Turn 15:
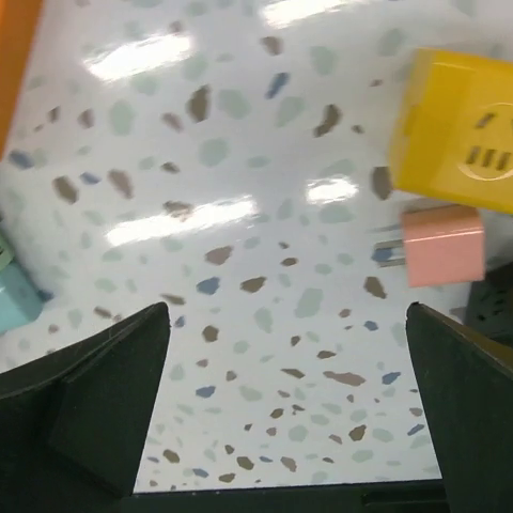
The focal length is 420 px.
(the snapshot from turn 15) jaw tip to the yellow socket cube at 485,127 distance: 11.1 centimetres
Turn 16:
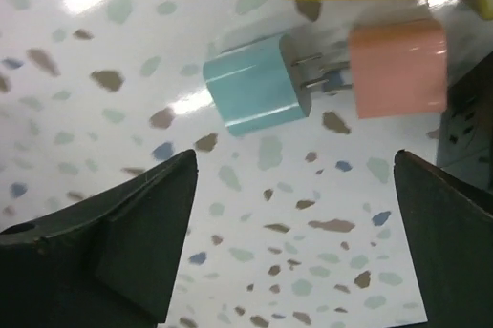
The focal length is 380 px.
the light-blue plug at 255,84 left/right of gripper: left
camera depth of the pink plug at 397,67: 16.6 centimetres
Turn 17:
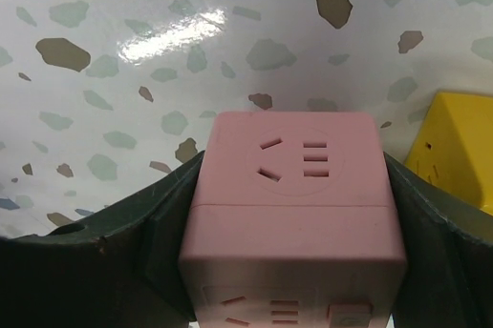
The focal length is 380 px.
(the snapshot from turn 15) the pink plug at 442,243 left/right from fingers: right by 8.4 centimetres
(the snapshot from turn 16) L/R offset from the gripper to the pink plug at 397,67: right by 4.5 centimetres
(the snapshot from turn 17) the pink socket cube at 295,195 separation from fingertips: 4.2 centimetres
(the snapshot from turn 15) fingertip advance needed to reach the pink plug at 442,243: 7.3 centimetres
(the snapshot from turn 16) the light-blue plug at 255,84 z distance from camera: 17.9 centimetres
